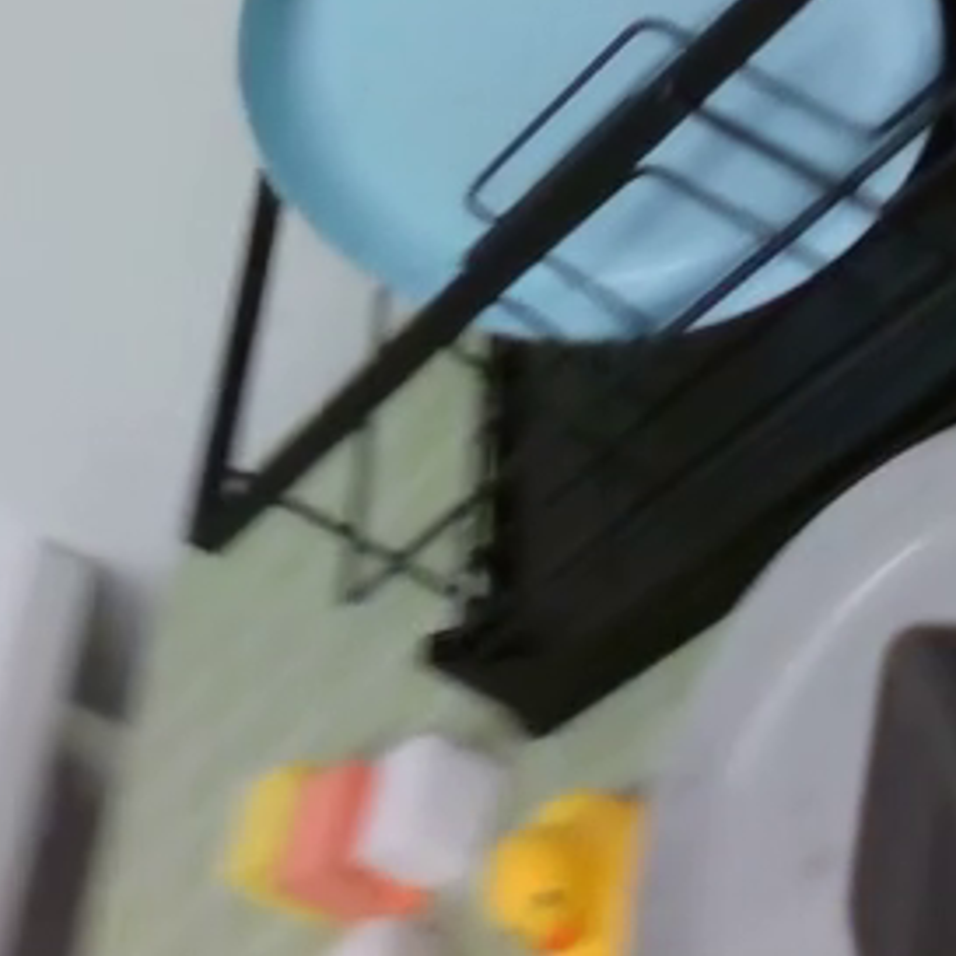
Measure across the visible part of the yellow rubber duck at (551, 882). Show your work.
Real span: about 3.6 cm
Endpoints: (489, 876), (635, 892)
Span in pixels = sqrt((635 - 489)^2 + (892 - 876)^2) = 147 px
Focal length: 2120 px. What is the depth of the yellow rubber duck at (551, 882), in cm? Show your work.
Depth = focal length * real span / span in pixels = 2120 * 3.6 / 147 = 51.9 cm
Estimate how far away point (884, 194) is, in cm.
55.2
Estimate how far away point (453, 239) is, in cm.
61.9
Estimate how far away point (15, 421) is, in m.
0.98
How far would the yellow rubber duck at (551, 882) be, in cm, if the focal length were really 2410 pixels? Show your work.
Depth = focal length * real span / span in pixels = 2410 * 3.6 / 147 = 59.0 cm
